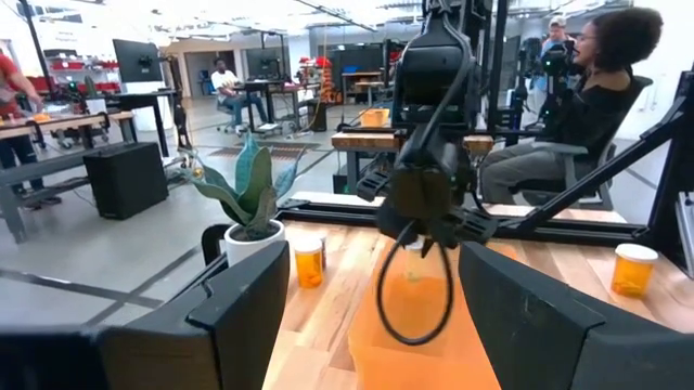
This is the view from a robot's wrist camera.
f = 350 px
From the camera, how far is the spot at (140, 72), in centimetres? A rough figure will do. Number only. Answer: 384
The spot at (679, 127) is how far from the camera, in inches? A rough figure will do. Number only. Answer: 22
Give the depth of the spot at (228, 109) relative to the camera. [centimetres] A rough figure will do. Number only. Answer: 559
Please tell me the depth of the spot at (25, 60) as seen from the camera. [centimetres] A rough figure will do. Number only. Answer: 403
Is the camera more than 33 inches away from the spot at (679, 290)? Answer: Nope
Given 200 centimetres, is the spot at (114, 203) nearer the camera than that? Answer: Nope
